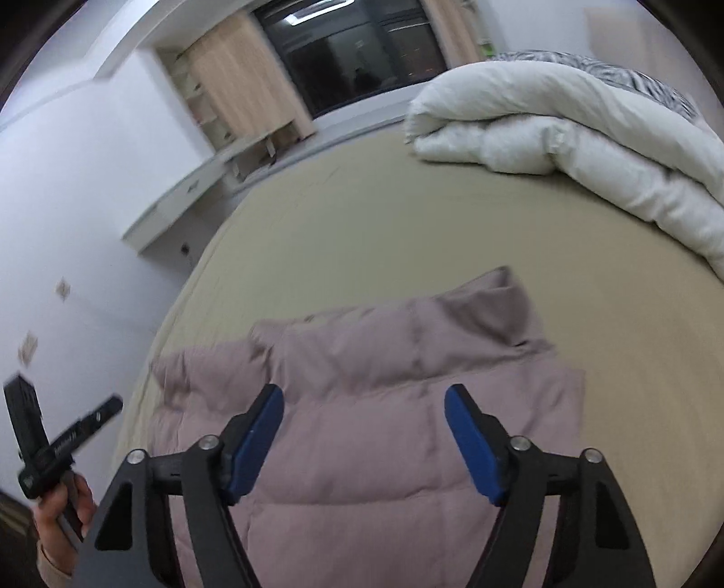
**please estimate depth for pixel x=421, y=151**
That's 68.0 cm.

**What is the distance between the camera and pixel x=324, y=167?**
I'd say 105.2 cm.

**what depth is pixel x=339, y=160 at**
Around 104.5 cm.

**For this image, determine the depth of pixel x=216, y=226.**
I'd estimate 220.7 cm.

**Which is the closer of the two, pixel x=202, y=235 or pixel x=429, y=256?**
Pixel x=429, y=256 is closest.

